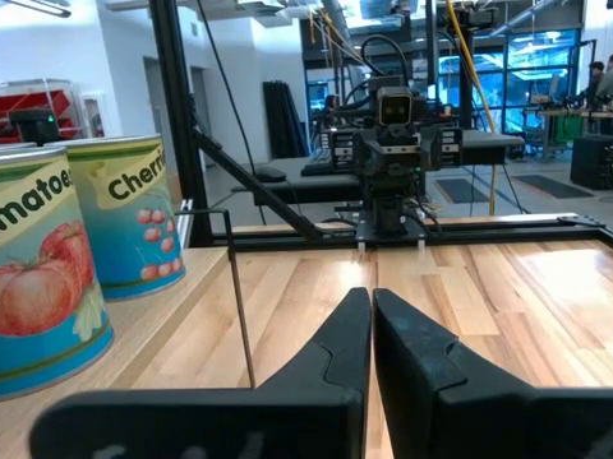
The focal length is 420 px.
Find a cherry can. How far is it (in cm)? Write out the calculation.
Position in the image: (121, 209)
Edge pixels: (112, 139), (148, 292)
Apparent size = sqrt((148 - 112)**2 + (292 - 139)**2) = 157 px
Actual size ~ 9.7 cm
Distance = focal length * actual size / apparent size = 420 * 9.7 / 157 = 25.9 cm
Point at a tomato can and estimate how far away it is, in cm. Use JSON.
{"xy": [7, 276], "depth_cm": 16.6}
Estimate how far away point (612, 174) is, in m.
4.652
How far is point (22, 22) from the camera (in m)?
4.644
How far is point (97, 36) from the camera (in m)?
4.802
